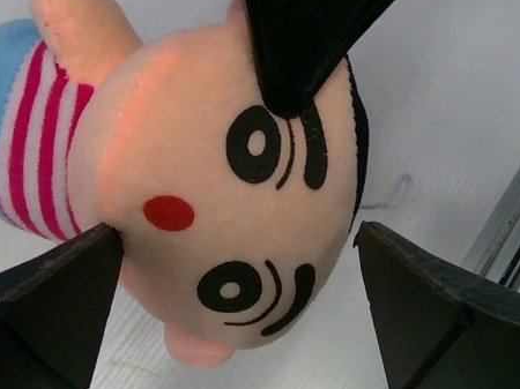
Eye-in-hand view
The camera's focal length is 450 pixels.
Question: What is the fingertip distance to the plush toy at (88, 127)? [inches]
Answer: about 2.2 in

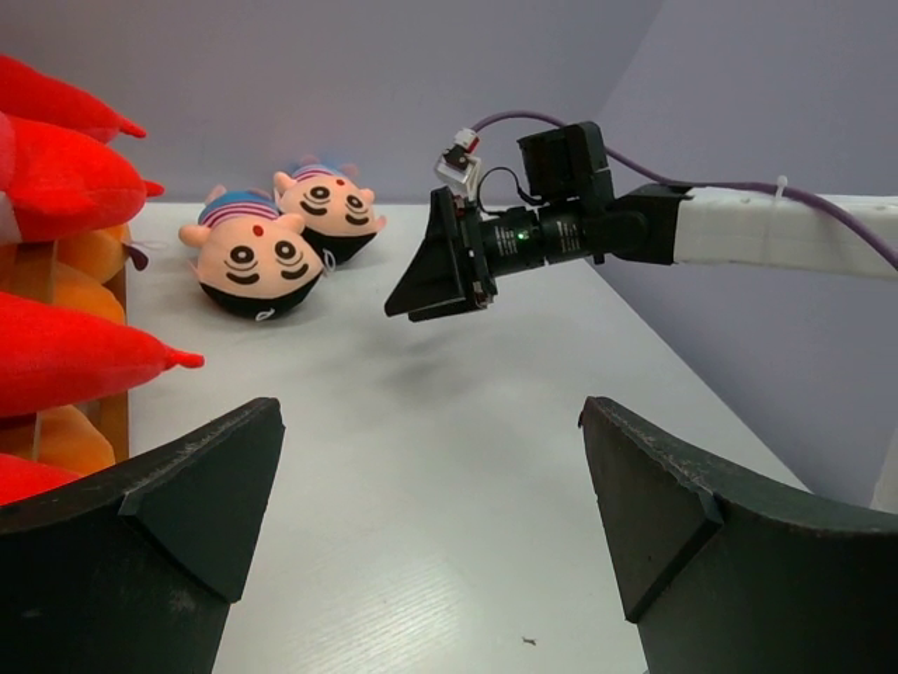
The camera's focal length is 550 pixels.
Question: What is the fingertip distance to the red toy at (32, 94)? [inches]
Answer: about 16.6 in

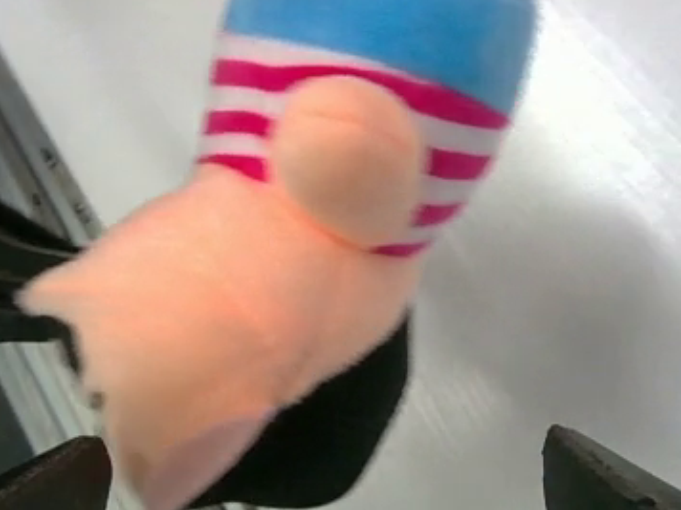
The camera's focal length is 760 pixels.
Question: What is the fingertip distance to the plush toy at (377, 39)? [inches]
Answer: about 3.3 in

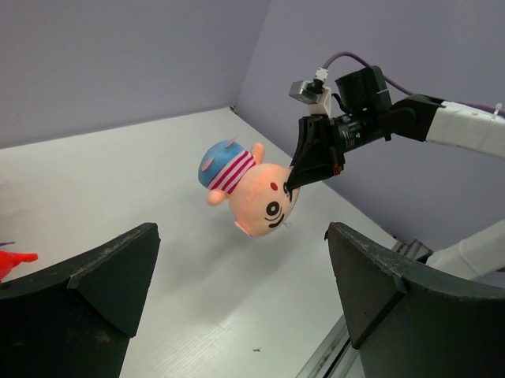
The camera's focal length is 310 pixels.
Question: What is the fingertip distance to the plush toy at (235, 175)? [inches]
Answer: about 12.9 in

